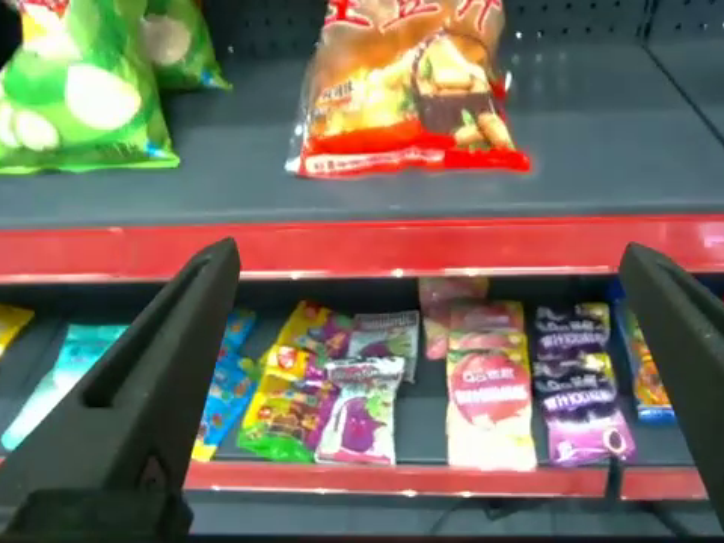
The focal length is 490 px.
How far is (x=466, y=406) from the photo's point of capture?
25.14 inches

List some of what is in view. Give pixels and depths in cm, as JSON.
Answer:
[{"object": "shelf", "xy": [623, 159], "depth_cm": 35.9}]

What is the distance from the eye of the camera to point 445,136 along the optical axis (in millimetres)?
358

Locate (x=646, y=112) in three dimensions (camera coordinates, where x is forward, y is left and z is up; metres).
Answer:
(0.407, -0.243, 0.136)

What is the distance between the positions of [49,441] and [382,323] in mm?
696

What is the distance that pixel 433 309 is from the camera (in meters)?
0.769

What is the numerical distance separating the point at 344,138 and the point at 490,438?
433mm

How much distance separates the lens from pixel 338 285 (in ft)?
2.662

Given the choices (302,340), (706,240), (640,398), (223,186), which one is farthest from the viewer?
(302,340)

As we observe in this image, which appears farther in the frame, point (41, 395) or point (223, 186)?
point (41, 395)

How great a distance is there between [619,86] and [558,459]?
431 millimetres

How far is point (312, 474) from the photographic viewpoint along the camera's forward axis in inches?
24.81

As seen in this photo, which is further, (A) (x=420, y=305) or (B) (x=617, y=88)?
(A) (x=420, y=305)

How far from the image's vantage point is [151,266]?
14.51 inches

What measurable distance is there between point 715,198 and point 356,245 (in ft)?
0.795

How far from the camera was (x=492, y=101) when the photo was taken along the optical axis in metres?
0.349

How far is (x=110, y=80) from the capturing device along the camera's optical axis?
395 mm

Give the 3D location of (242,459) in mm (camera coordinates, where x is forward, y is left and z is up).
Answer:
(640, 151, -240)
